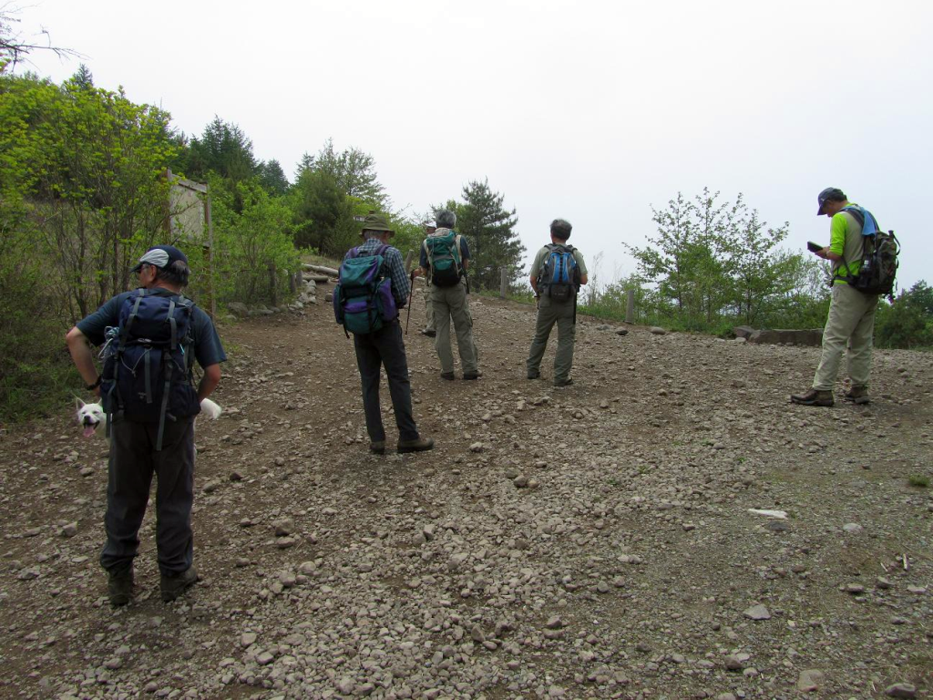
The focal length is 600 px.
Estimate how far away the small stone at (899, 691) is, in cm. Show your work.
Opposite edges: (885, 691), (917, 691)
Actual size ≈ 12.7 cm
Size in the image = 917 - 885 = 32 px
Distance = focal length × actual size / size in the image = 600 × 12.7 / 32 = 238.1 cm
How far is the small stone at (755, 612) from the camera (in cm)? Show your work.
Opposite edges: (742, 613), (768, 611)
Actual size ≈ 13.0 cm
Size in the image = √((768 - 742)² + (613 - 611)²) = 26 px
Distance = focal length × actual size / size in the image = 600 × 13.0 / 26 = 300.0 cm
